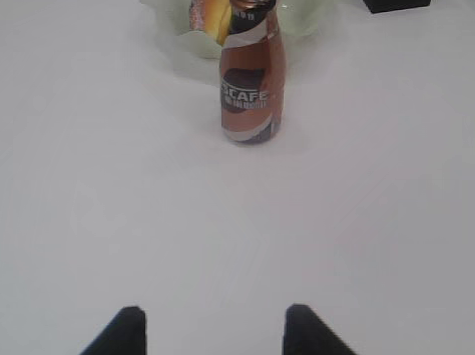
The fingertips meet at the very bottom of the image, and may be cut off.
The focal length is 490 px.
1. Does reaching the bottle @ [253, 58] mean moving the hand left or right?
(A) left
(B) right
B
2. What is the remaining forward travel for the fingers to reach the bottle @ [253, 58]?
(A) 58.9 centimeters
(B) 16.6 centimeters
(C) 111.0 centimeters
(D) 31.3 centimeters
D
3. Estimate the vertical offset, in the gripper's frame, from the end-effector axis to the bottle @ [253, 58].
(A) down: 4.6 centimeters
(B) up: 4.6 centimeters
B
